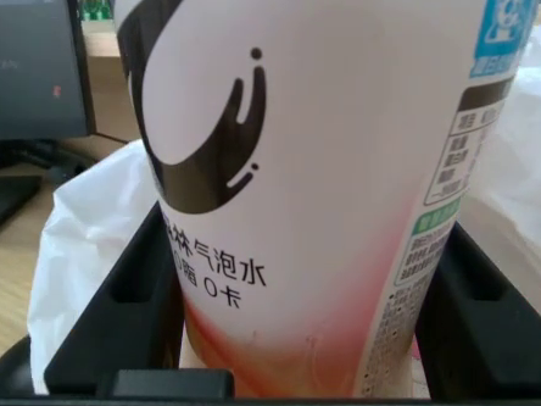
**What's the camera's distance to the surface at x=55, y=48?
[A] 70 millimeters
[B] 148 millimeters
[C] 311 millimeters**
C

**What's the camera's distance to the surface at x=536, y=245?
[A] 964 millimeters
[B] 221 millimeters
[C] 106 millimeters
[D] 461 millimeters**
B

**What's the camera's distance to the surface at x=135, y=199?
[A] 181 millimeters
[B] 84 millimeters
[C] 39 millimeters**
A

